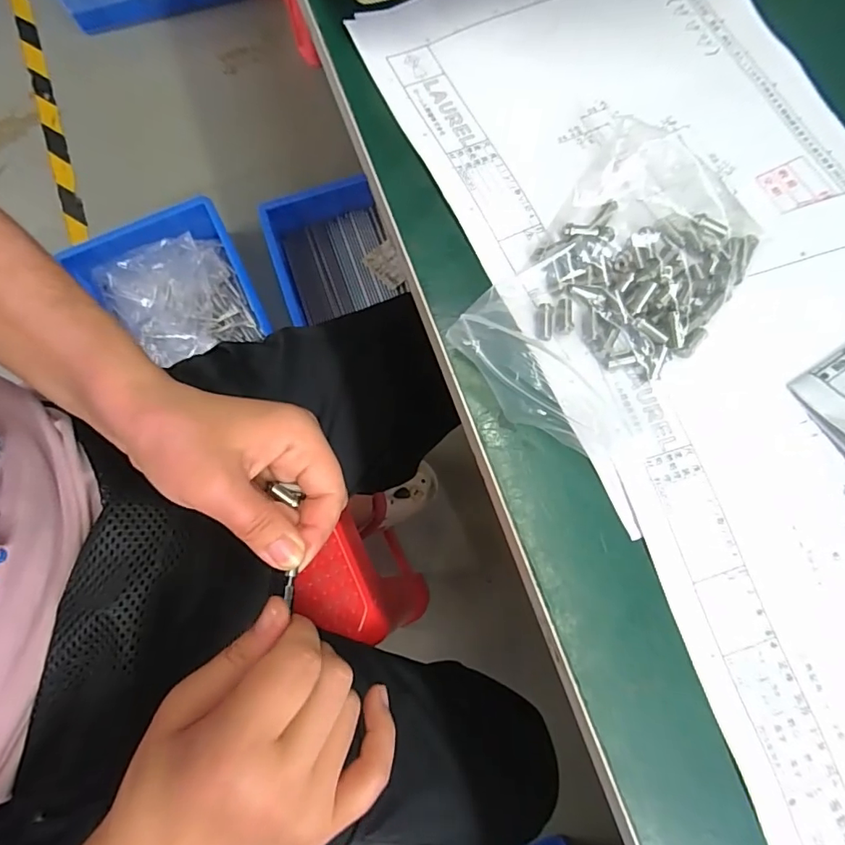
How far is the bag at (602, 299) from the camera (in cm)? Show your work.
Endpoints: (712, 171), (506, 418)
True span ≈ 14.0 cm
Span in the image = √((712 - 506)² + (418 - 171)²) = 322 px
Focal length ≈ 500 px
Depth = focal length · true span / span in the image = 500 · 14.0 / 322 = 21.7 cm
